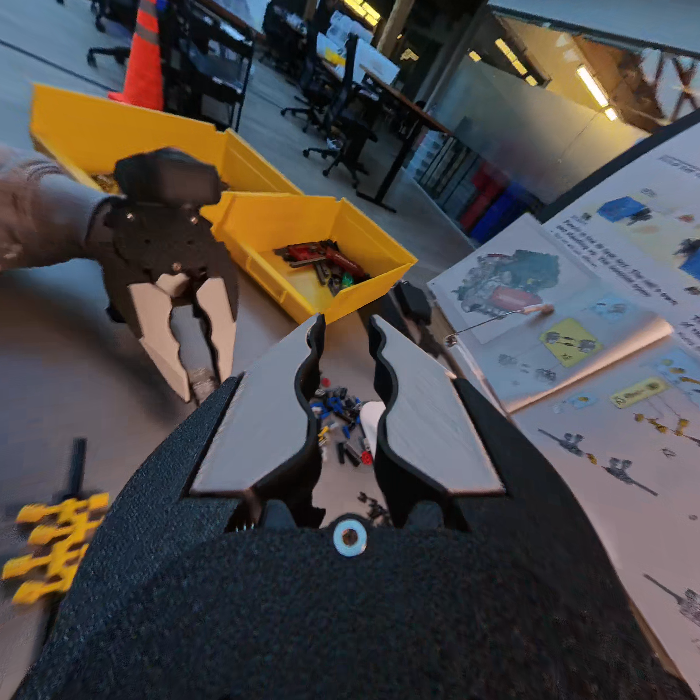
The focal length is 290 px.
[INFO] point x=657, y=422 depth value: 0.2 m
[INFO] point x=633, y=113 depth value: 3.2 m
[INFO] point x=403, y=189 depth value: 4.6 m
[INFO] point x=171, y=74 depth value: 2.0 m
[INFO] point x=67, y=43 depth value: 2.3 m
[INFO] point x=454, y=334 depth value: 0.3 m
